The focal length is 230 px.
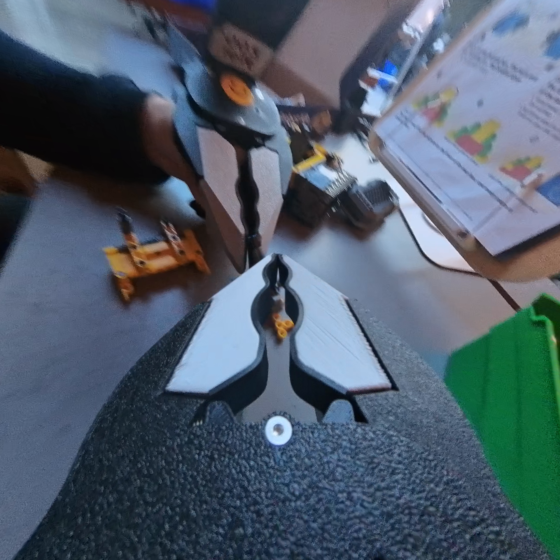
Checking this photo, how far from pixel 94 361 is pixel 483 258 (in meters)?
0.395

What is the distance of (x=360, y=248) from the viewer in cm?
33.0

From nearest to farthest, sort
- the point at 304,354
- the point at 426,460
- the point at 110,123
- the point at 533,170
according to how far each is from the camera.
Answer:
1. the point at 426,460
2. the point at 304,354
3. the point at 110,123
4. the point at 533,170

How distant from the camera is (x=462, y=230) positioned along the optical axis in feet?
0.918

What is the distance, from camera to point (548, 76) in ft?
0.867

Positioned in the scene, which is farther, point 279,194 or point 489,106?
point 489,106

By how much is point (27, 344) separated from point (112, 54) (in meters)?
0.584

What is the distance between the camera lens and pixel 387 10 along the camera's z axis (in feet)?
1.430

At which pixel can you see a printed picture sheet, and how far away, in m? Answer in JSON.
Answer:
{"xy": [484, 121], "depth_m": 0.298}

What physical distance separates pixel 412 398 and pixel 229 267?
21.0cm

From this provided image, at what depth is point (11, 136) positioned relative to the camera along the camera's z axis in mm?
226

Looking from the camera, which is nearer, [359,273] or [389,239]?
[359,273]

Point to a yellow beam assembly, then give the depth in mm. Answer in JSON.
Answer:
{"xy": [152, 251], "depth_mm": 206}

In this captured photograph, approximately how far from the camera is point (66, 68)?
0.713 feet

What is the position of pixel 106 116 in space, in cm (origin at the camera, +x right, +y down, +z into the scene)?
(-16.5, -15.5, 22.3)

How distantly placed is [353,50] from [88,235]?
1.923ft

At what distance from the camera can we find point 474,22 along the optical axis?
32.7cm

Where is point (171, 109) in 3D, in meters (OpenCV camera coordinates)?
(-0.101, -0.159, 0.219)

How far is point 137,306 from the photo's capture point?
19.7 cm
